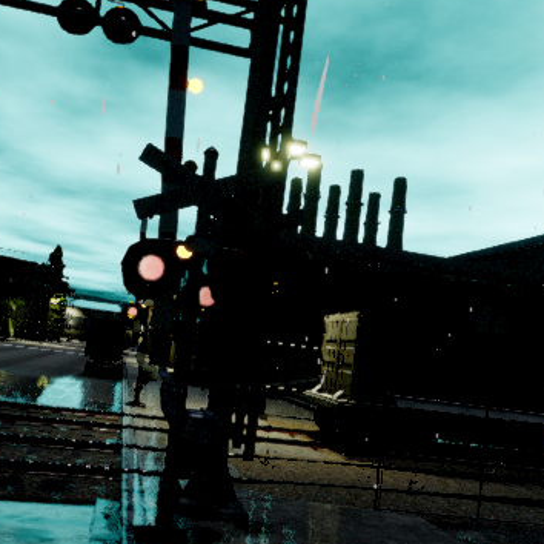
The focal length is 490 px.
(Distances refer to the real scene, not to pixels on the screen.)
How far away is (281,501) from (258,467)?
86.4 inches

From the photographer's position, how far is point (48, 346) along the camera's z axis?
206ft

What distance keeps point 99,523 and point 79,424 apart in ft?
21.1

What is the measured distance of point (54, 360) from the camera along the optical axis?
3856cm

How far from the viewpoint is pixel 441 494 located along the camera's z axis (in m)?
10.4

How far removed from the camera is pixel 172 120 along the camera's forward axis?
6.59 meters

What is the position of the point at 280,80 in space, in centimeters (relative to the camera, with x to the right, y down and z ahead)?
(6, -340, 929)

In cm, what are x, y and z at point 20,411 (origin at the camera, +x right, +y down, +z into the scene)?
(-753, 418, 1346)

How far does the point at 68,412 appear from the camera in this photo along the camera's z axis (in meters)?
14.1

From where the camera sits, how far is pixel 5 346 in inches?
1925

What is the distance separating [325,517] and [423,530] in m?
1.61

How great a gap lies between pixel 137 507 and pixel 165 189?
4647 millimetres

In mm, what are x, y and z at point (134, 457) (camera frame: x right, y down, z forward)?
(-2931, 3940, 9799)

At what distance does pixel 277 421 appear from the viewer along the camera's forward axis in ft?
65.3

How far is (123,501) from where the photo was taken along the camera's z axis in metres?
7.01

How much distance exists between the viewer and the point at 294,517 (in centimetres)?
778
